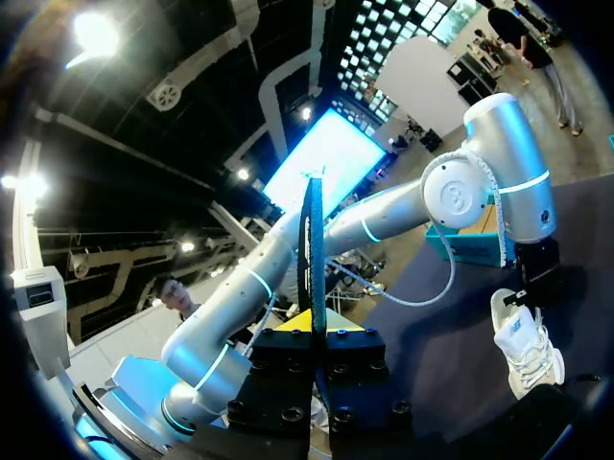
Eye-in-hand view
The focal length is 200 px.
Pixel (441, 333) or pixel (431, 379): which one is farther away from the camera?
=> Pixel (441, 333)
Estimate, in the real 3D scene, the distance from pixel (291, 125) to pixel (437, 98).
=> Roughly 4.69 m
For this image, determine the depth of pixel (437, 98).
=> Roughly 3.75 m
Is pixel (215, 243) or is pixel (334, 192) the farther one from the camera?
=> Pixel (215, 243)
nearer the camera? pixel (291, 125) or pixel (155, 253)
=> Pixel (155, 253)
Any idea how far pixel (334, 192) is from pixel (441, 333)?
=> Roughly 1.47 m
